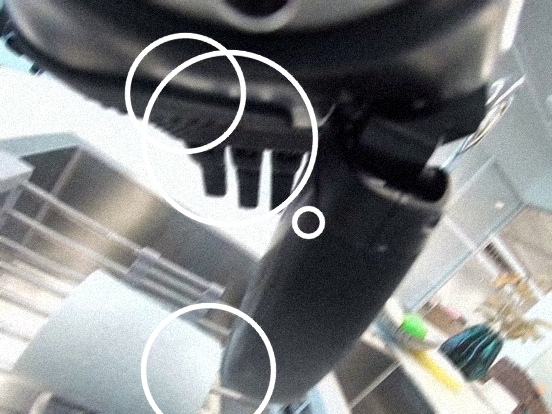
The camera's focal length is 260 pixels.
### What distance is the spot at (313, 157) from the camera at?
62 mm

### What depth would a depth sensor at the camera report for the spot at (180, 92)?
51 mm

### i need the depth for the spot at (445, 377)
586 mm

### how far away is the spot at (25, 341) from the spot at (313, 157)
257 mm

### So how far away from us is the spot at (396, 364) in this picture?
541 mm

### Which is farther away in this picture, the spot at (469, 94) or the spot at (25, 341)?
The spot at (25, 341)

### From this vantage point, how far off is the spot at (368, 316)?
65 mm

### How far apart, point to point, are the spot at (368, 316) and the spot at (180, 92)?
65 mm

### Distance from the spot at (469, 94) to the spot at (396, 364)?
621 mm

